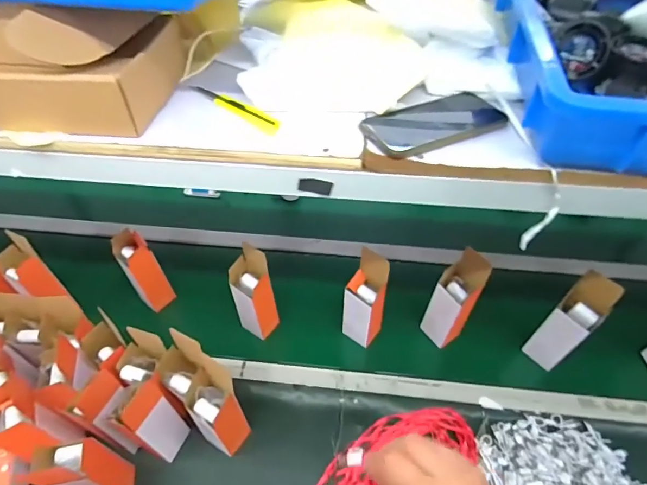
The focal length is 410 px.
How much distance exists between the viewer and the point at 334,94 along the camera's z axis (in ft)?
1.619

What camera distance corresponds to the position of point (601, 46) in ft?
1.328

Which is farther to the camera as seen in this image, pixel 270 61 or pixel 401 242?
pixel 401 242

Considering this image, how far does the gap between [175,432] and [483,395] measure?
1.949ft

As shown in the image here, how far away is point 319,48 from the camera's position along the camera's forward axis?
0.504 metres

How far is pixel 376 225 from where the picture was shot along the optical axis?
1136mm

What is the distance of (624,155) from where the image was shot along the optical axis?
1.204 ft

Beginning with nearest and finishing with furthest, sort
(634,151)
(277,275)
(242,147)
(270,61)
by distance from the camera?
(634,151) < (242,147) < (270,61) < (277,275)

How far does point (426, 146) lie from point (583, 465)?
643mm

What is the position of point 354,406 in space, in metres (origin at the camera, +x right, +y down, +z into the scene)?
(0.060, 0.320, 0.797)

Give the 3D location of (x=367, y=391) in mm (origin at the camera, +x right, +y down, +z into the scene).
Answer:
(87, 298, 816)

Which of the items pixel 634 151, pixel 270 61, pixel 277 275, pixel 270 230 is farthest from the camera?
pixel 270 230

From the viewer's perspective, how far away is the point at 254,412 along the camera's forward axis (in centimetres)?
78.8

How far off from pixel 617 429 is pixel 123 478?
2.875 ft

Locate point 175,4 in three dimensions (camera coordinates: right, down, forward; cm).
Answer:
(-13.8, -22.2, 37.8)

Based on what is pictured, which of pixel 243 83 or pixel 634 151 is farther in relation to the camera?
pixel 243 83

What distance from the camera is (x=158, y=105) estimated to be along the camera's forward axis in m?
0.491

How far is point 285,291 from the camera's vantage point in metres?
1.084

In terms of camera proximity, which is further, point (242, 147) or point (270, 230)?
point (270, 230)

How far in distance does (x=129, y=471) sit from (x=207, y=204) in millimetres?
759

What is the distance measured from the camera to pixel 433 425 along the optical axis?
2.490 ft

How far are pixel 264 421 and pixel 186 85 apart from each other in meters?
0.607

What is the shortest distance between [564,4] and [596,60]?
159 millimetres
